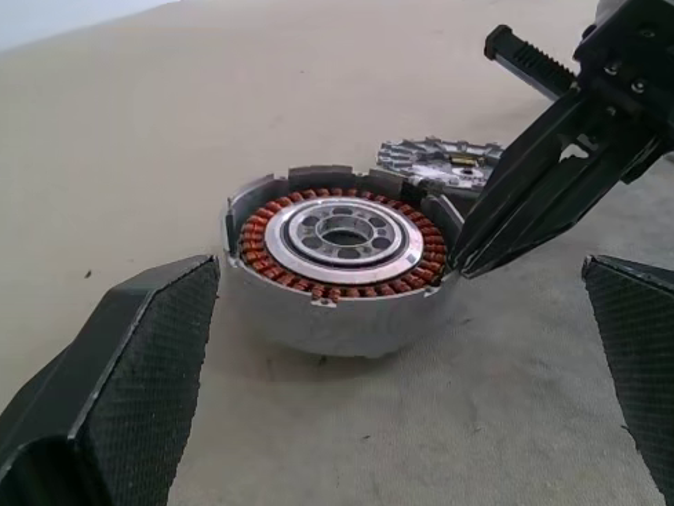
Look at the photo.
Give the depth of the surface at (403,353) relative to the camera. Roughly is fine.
8 in
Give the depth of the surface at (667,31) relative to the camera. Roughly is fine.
6 in
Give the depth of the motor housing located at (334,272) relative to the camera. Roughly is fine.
7 in
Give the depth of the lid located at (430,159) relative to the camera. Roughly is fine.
10 in
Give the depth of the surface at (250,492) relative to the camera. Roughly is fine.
6 in
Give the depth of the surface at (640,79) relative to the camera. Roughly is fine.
6 in
